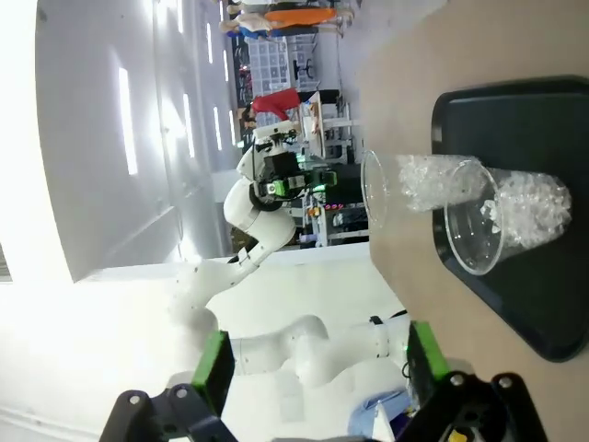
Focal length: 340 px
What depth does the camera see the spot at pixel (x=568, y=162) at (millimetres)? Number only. 231
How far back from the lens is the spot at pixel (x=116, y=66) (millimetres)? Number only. 2397
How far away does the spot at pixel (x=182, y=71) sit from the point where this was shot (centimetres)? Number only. 368.5
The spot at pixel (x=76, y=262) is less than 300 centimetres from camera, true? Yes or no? Yes
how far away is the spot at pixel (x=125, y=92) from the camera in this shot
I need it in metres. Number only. 2.567
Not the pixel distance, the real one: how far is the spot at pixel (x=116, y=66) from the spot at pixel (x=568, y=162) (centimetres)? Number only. 310.1
